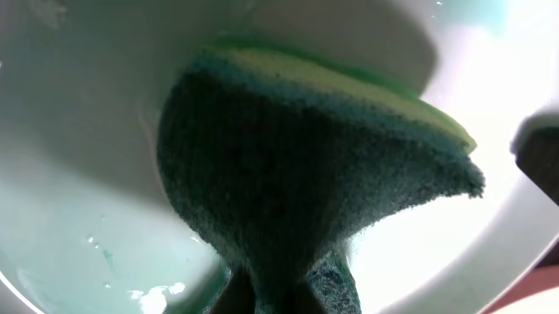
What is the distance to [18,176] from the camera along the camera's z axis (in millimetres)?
71

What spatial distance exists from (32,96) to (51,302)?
0.214ft

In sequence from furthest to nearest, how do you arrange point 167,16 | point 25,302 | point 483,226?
point 483,226 → point 25,302 → point 167,16

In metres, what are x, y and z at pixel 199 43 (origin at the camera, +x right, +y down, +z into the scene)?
(-0.017, -0.025, 0.070)

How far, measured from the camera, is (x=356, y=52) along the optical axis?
8.2 cm

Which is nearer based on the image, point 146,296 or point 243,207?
point 243,207

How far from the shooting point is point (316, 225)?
0.248 feet

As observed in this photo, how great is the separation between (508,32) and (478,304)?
12.8 centimetres

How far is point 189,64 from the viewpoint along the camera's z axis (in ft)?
0.233

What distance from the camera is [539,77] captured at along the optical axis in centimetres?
9.9

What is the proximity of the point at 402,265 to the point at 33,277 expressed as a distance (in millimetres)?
131

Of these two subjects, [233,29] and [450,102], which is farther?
[450,102]

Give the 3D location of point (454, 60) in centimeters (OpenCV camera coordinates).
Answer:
(4.8, -2.6, 9.0)

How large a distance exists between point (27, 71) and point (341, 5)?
6.7 centimetres

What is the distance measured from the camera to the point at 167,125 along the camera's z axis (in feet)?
0.246

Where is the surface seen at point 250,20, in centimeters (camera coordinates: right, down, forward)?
(-0.6, -3.0, 7.0)

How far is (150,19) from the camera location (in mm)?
64

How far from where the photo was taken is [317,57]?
0.080 metres

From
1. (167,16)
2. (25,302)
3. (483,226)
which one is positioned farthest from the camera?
(483,226)

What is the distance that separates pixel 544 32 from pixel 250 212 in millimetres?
96

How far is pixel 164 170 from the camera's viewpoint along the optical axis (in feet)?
0.262

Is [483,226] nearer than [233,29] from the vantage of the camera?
No
